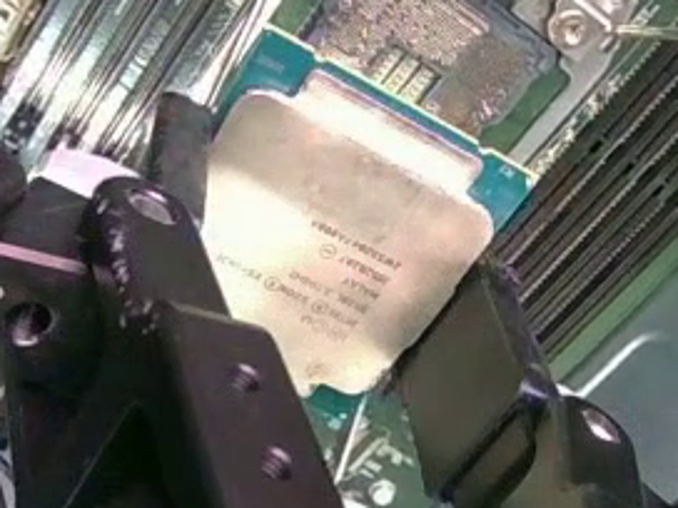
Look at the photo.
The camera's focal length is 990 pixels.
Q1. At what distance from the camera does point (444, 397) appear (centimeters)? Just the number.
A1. 14.1

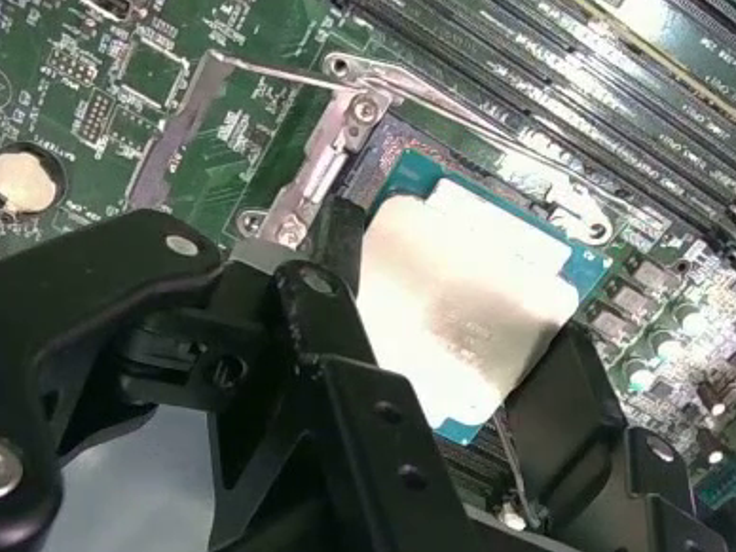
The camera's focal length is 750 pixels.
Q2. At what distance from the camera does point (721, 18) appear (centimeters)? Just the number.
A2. 20.9

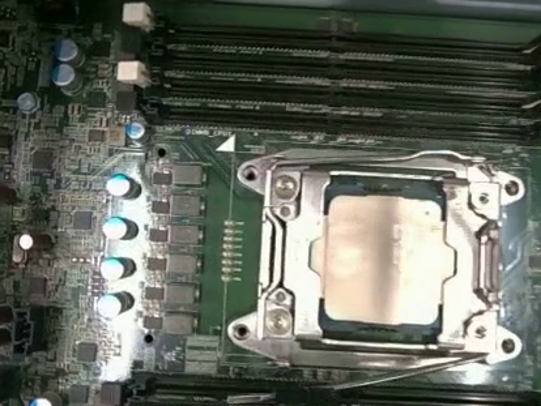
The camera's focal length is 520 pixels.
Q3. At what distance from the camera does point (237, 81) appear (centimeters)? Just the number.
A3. 18.9

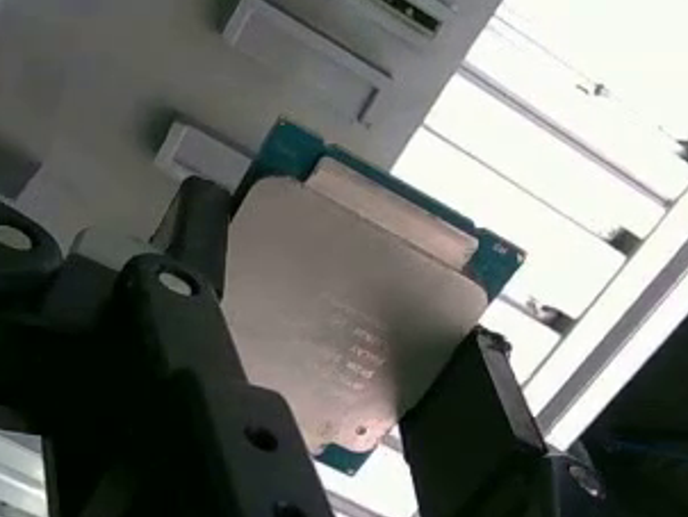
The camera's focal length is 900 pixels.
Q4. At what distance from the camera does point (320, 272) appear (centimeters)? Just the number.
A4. 13.9

